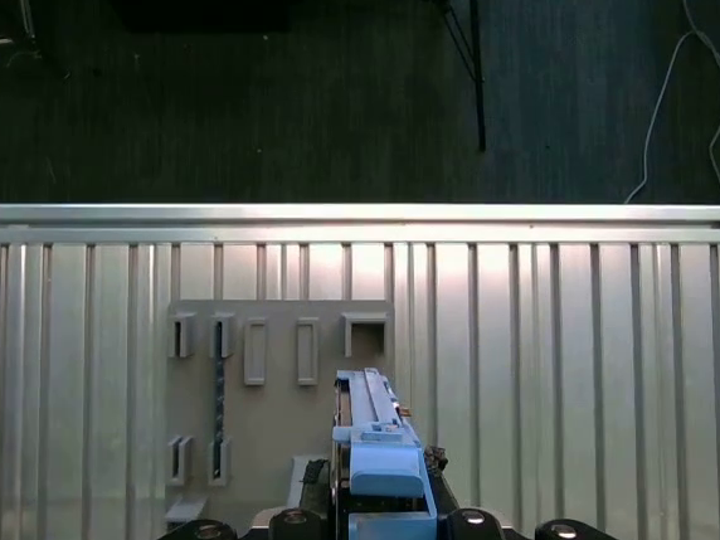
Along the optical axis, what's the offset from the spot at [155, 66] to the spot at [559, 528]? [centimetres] -117.8 cm
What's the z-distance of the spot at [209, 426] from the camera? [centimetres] 44.2 cm
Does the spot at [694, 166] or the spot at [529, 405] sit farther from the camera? the spot at [694, 166]
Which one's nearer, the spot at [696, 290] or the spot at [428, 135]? the spot at [696, 290]
